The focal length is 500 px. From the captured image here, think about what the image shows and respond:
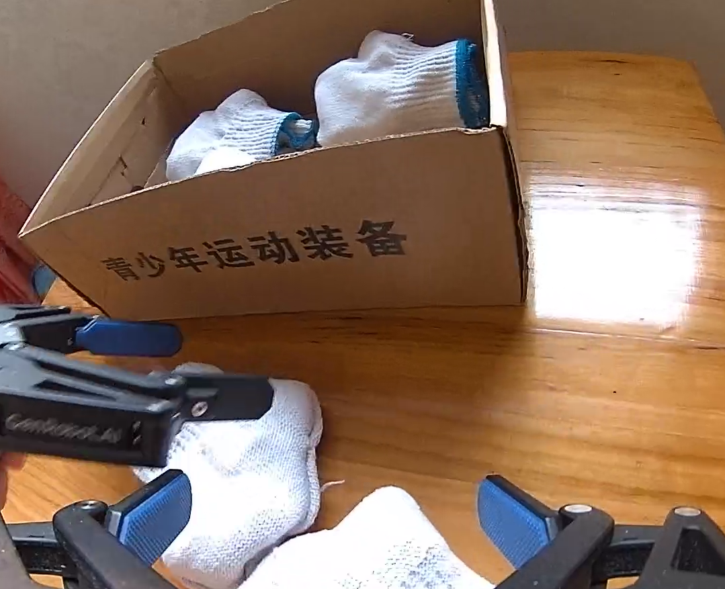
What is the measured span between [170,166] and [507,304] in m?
0.278

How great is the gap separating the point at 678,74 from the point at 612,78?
0.202ft

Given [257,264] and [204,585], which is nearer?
[204,585]

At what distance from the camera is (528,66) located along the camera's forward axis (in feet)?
1.222

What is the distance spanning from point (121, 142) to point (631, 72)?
0.412m

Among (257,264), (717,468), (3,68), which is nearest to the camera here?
(717,468)

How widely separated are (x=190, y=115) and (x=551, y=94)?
1.040ft

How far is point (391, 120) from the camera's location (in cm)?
32.1

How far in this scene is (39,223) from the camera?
0.916 feet

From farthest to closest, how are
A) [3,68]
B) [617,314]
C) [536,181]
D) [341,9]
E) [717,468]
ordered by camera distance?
[3,68] → [341,9] → [536,181] → [617,314] → [717,468]

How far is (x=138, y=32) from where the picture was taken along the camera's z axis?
0.613 metres

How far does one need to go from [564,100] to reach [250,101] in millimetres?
242

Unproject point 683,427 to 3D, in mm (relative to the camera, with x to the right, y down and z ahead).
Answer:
(142, 53, 181)

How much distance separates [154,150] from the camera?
39.6 cm

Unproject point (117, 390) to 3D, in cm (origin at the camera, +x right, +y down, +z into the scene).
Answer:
(-7.4, 2.7, 13.6)

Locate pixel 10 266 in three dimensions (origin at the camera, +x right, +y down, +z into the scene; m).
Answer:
(-0.847, -0.096, 0.996)

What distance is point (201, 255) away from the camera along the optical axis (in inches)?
10.17

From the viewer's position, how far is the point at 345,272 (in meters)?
0.250

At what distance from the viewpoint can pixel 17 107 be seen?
0.763 m

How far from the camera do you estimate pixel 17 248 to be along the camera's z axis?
40.17 inches

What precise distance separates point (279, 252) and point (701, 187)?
0.253 meters

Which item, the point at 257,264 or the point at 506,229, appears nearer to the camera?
the point at 506,229

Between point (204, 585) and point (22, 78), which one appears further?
point (22, 78)
